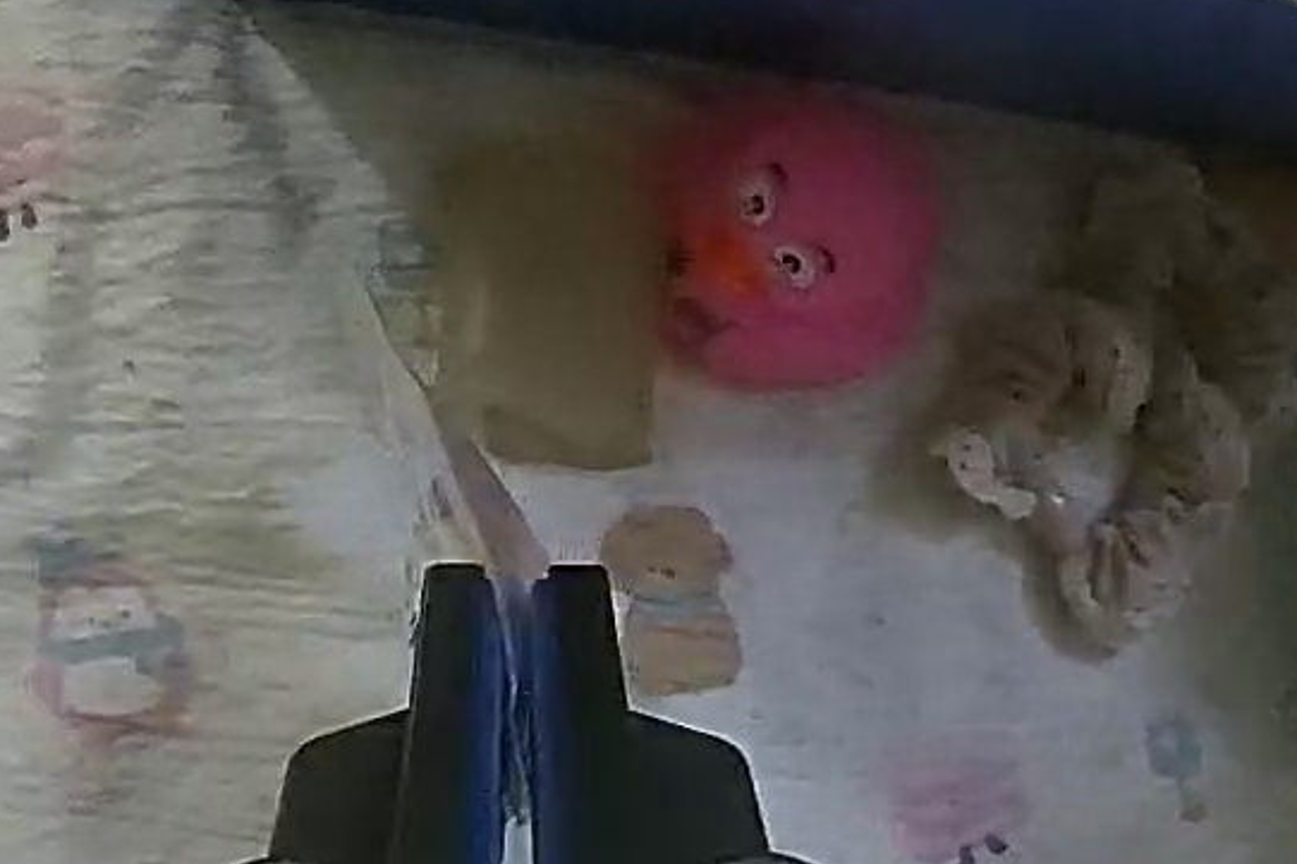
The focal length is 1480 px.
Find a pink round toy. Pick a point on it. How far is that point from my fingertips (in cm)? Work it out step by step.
Where the fingertips would meet: pixel (506, 600), depth: about 13.1 cm
Pink round toy: pixel (795, 202), depth: about 19.7 cm
Ahead = object depth - fingertip depth = 19.7 - 13.1 = 6.6 cm
Right of the fingertips: about 3.9 cm
Down from the fingertips: about -3.7 cm
Total distance = sqrt(ahead^2 + right^2 + down^2) = sqrt(6.6^2 + 3.9^2 + (-3.7)^2) = 8.5 cm
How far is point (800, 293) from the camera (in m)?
0.20
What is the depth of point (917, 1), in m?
0.16
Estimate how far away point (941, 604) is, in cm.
21.5
